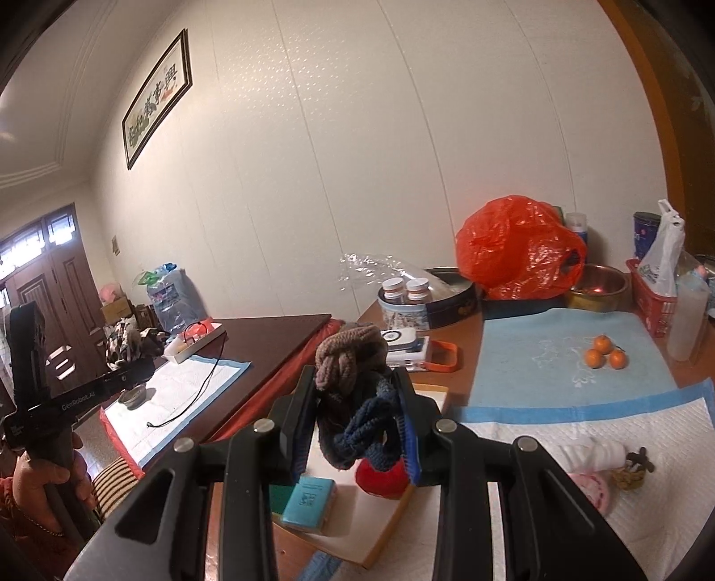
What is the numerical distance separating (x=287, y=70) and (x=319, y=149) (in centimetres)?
37.0

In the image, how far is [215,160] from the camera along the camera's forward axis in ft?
3.399

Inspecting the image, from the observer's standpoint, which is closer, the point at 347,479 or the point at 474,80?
the point at 347,479

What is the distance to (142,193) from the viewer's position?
1458 mm

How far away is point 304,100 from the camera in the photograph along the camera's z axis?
2.496 ft

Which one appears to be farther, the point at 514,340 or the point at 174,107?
the point at 174,107

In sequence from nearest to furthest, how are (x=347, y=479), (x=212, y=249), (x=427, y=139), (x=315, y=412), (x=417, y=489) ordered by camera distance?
(x=315, y=412), (x=417, y=489), (x=347, y=479), (x=427, y=139), (x=212, y=249)

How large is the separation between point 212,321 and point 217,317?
0.855ft

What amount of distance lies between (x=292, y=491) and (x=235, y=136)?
1226mm

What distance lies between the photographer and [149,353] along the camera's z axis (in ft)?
0.667

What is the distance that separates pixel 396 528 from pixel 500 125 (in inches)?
34.78

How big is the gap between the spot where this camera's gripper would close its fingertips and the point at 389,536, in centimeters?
23.8

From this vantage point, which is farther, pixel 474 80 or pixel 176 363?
pixel 176 363

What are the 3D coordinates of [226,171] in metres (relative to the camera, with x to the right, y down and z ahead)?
(-0.576, -0.584, 1.040)

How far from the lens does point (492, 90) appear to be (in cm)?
52.1

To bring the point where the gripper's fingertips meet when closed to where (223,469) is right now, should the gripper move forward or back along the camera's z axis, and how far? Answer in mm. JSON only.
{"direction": "back", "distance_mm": 68}

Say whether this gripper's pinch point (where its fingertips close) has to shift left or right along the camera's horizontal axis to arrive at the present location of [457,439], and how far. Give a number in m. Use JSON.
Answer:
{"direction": "right", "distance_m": 0.027}

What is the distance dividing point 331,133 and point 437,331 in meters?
0.700

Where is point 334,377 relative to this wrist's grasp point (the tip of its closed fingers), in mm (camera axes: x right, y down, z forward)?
(-9, -7, -24)

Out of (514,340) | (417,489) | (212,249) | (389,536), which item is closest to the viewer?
(389,536)

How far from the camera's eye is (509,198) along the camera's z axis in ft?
1.656

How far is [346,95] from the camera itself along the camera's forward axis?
2.303ft

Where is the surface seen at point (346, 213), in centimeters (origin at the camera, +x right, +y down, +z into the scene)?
(-2.8, -29.7, 89.7)

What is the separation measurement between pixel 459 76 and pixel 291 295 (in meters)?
1.043

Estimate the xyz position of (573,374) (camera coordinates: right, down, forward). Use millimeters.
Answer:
(362, 121, 341)

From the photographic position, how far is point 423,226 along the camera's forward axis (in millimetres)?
803

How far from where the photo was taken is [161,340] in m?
0.203
